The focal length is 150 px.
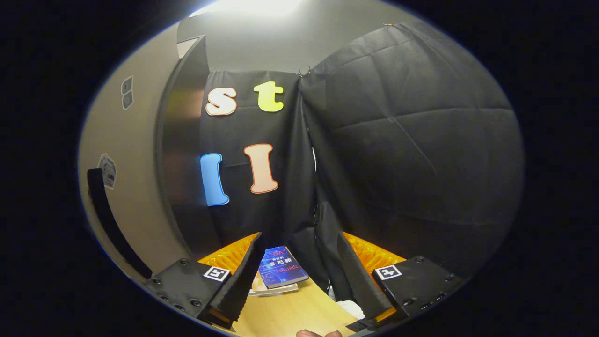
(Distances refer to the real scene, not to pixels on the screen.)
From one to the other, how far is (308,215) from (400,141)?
0.711 metres

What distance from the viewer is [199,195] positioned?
43.6 cm

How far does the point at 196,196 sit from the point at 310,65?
127.9cm

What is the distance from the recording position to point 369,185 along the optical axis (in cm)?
55.3

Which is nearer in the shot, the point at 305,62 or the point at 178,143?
the point at 178,143

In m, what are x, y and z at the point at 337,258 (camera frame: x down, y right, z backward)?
(0.583, 0.219, -0.735)

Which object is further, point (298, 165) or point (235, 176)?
point (298, 165)

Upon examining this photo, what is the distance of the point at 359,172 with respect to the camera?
0.593 meters

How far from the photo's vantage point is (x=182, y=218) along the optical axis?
0.259 meters

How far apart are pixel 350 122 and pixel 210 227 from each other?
752 millimetres

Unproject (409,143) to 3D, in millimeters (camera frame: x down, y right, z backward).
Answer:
(-99, 341, -375)

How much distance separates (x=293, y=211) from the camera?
3.015ft

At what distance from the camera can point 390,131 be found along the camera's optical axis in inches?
16.83

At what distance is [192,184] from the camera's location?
0.380 meters

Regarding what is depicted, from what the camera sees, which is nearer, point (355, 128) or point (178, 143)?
point (178, 143)

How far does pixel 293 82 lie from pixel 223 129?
0.648 metres

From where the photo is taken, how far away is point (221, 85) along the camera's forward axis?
69.5cm

